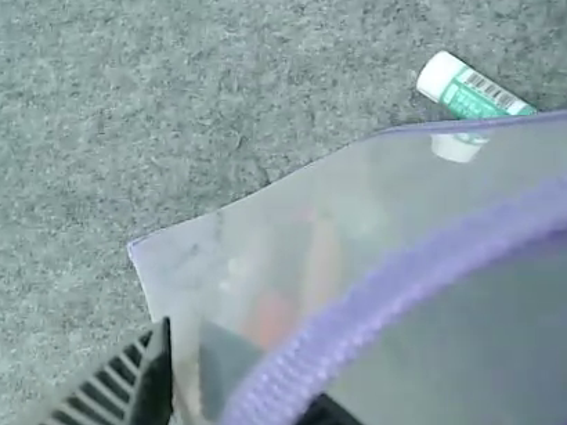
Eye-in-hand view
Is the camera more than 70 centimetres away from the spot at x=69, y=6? No
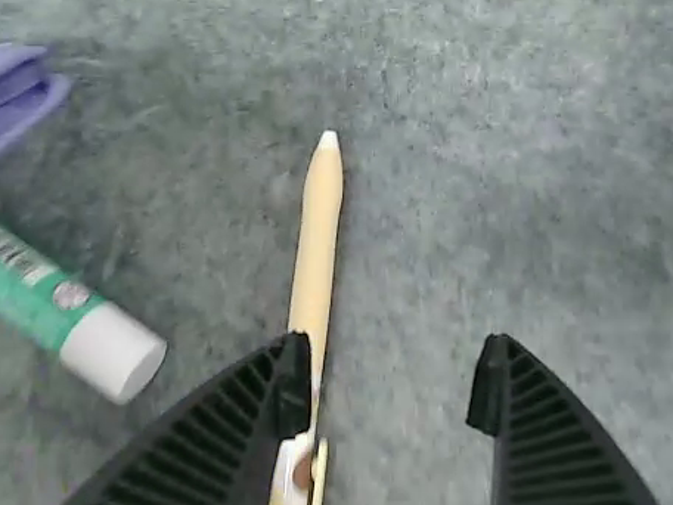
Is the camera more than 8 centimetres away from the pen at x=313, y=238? Yes
